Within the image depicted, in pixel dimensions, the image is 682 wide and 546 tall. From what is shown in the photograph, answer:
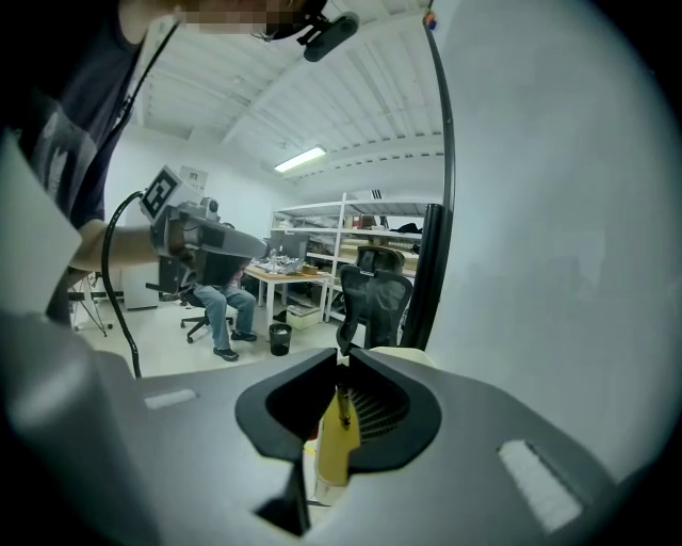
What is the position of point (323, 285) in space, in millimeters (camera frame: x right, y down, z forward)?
(-265, 197, 2238)

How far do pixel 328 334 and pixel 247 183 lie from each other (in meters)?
2.932

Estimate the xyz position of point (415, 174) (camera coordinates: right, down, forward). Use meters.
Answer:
(1.150, -1.534, 2.206)

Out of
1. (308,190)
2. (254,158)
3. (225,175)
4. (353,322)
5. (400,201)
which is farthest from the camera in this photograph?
(308,190)

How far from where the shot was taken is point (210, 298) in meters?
1.101

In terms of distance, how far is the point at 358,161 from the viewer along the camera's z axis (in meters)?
2.548

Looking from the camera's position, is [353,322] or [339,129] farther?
[339,129]

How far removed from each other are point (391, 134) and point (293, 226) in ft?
8.101

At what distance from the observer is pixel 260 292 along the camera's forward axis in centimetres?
248.1

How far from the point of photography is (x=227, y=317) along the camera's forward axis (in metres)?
1.721

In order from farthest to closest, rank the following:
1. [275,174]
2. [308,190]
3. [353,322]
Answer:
[308,190] → [275,174] → [353,322]

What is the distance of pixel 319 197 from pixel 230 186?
1833 millimetres

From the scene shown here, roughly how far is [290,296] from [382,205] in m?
2.097

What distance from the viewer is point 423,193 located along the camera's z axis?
2985mm

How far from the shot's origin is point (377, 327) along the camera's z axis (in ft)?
3.468

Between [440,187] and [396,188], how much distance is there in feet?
2.293

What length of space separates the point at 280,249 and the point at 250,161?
6.022ft

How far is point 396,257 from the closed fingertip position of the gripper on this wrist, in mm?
899

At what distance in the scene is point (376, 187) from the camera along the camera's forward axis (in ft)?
8.498

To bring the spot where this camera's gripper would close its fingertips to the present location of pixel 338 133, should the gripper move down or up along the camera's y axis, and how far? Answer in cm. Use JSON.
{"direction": "up", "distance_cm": 203.4}

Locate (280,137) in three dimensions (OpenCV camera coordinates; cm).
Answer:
(-96.6, -210.9, 201.4)

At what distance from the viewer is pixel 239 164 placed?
2.277 meters

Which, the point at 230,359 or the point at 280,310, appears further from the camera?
the point at 280,310

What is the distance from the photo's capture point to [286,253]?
2372mm

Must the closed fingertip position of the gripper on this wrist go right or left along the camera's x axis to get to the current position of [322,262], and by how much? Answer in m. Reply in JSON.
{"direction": "left", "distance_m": 0.335}

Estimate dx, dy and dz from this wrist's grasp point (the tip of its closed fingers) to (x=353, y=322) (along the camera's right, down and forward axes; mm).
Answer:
(86, 321, 1034)

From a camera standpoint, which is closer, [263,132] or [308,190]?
[263,132]
